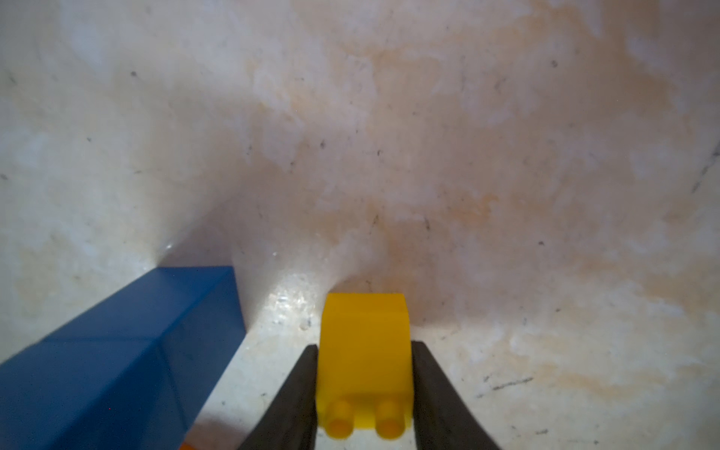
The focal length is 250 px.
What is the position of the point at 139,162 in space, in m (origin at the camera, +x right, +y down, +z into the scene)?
(-0.081, -0.020, 0.092)

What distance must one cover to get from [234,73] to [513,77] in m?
0.092

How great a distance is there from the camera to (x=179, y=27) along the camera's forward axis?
80 mm

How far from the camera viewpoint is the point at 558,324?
0.357 ft

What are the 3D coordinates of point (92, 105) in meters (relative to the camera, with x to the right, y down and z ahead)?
(-0.093, -0.037, 0.087)

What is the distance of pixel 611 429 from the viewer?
12.4 centimetres

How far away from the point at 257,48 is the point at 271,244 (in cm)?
6.3

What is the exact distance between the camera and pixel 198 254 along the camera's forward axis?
0.333 ft

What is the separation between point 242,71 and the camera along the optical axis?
83 mm

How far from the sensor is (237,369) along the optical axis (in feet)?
0.382

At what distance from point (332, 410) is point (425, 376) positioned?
0.030m

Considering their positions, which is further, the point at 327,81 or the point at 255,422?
the point at 255,422

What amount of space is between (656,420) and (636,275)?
0.262 feet

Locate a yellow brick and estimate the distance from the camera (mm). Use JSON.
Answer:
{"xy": [363, 319], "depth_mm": 87}

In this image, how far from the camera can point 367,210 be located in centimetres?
9.6

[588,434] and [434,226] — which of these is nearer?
[434,226]

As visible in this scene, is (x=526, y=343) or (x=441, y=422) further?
(x=526, y=343)

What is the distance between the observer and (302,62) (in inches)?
3.26
